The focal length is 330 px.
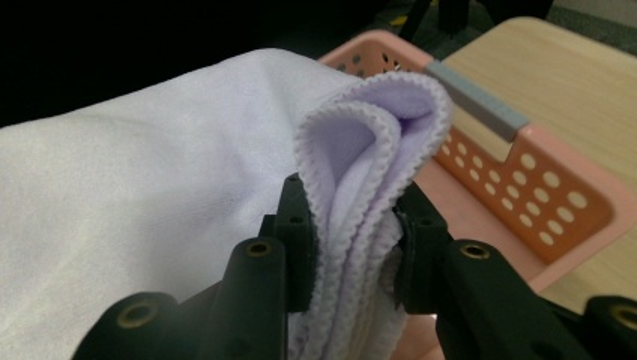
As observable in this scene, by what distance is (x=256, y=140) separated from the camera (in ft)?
0.49

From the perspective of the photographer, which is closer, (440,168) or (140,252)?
(140,252)

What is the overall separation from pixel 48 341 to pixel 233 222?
0.06m

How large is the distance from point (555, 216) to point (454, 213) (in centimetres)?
6.9

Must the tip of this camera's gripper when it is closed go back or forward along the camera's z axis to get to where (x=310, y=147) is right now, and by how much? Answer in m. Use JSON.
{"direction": "back", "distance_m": 0.027}

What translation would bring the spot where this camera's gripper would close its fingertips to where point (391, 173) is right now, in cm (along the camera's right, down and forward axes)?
(1.0, -1.0, -3.0)

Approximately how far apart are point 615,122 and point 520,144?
134 millimetres

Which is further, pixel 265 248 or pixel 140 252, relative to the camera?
pixel 140 252

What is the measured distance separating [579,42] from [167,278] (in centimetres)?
38.6

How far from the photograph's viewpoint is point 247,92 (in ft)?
0.55

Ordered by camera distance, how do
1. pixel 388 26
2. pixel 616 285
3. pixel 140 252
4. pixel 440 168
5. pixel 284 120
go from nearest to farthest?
pixel 140 252 → pixel 284 120 → pixel 616 285 → pixel 440 168 → pixel 388 26

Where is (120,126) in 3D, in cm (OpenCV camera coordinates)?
(-9.7, -2.7, 16.0)

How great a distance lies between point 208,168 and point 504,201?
191mm

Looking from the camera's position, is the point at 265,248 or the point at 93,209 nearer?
the point at 265,248

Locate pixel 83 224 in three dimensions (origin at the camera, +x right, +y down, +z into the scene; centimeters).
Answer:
(-9.2, 1.7, 12.7)

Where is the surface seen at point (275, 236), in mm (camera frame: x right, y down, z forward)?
(-10, 13, 76)

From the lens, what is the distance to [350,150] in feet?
0.30

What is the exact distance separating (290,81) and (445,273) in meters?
0.12

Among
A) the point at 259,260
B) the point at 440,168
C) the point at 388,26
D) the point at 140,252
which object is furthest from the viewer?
the point at 388,26

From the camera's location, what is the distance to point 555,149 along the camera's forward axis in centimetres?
17.0

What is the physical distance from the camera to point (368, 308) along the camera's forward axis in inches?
3.25

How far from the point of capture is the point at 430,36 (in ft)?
4.66

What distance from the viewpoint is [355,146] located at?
0.09 m

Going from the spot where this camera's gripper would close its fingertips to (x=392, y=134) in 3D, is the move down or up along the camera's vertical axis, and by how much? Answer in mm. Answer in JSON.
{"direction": "up", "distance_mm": 20}

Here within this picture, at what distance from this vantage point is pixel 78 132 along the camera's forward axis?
0.15 m

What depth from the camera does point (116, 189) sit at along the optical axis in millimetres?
135

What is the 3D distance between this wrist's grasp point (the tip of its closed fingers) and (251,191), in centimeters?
4.0
